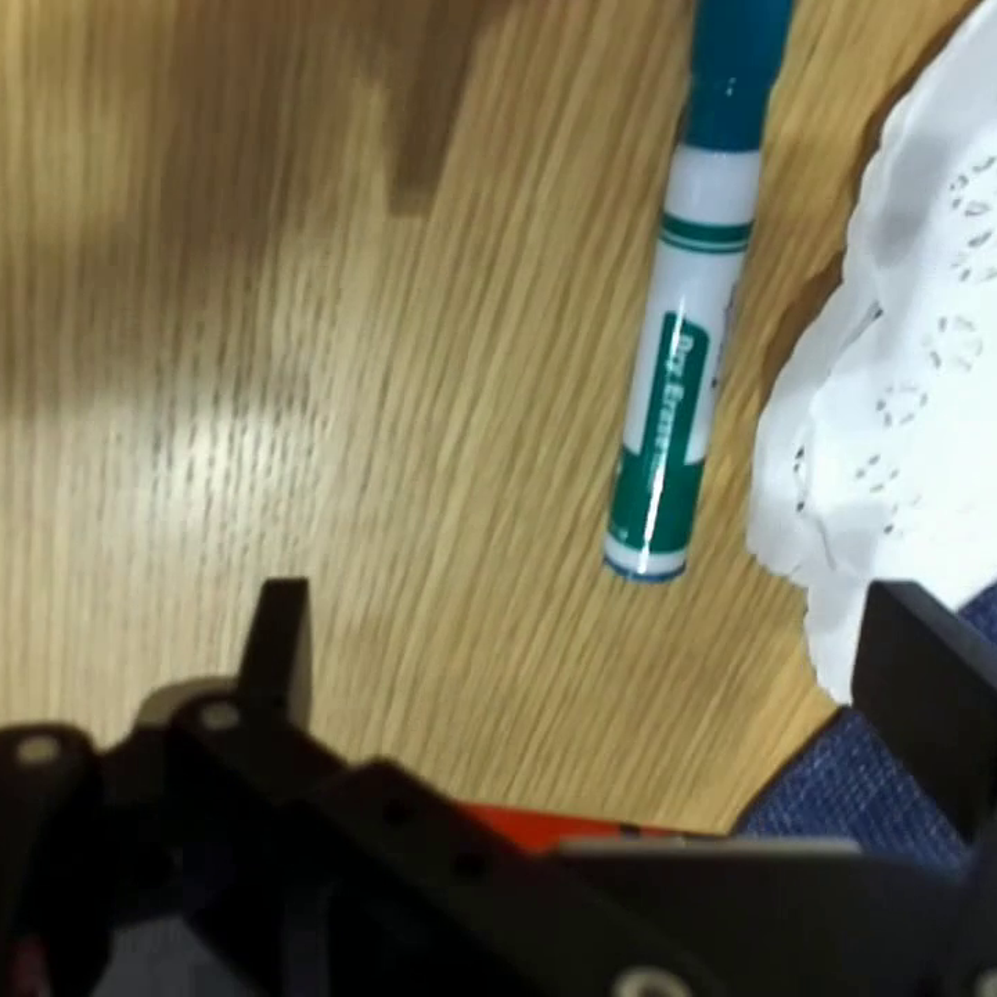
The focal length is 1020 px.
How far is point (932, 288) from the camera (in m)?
0.207
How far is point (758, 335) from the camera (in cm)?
21.5
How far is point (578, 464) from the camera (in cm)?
23.2
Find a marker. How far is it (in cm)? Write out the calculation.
Location: (673, 362)
Edges: (649, 279), (734, 294)
Span in the image = sqrt((734 - 649)^2 + (294 - 279)^2) = 86 px
True span: about 1.7 cm
Distance = focal length * true span / span in the image = 1020 * 1.7 / 86 = 20.2 cm
